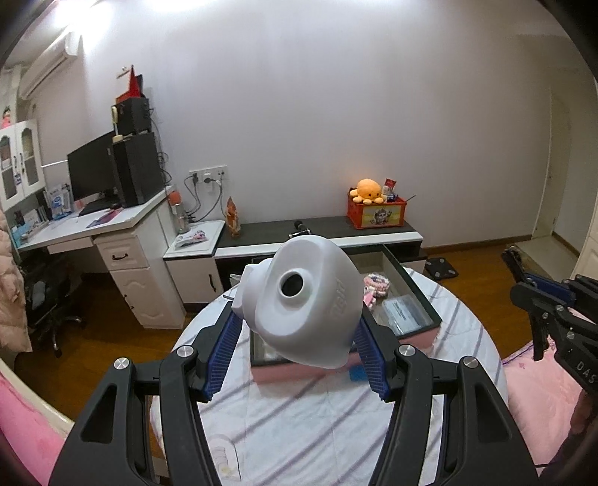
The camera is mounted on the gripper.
Q1. 2 m — is the spot at pixel column 412, row 181 closer than that to the camera?
A1. yes

Q2. Which would the camera see as farther away: the spot at pixel column 132, row 100 or the spot at pixel column 401, row 195?
A2. spot at pixel column 401, row 195

Q3. How far does the camera sit from the spot at pixel column 416, row 383? Give it in metres.
A3. 0.056

Q4. checking depth order, the spot at pixel column 152, row 115 or the spot at pixel column 209, row 430 nearer the camera?
A4. spot at pixel column 209, row 430

Q5. How far into the scene is the spot at pixel column 296, row 225, counting from the camera? Give it in metres.
A5. 1.335

